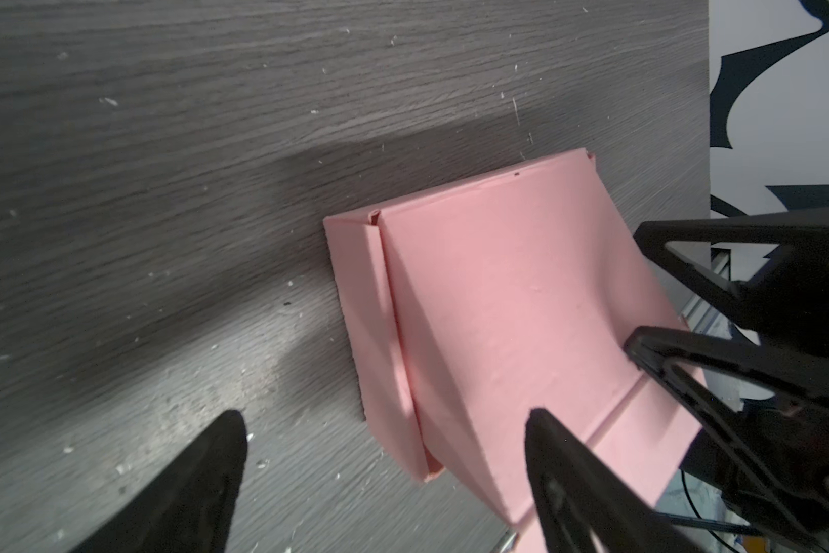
Operator: On which side, left or right, of the fingers is the pink box at (498, 287)?
Robot: It's right for the pink box at (498, 287).
Operator: Using the camera on the wrist, should the hand be nudged up or down to point right at the pink box at (498, 287)?
Robot: Camera frame says up.
Operator: How much approach distance remains between the fingertips and the pink box at (498, 287)?
Robot: Roughly 41 millimetres.
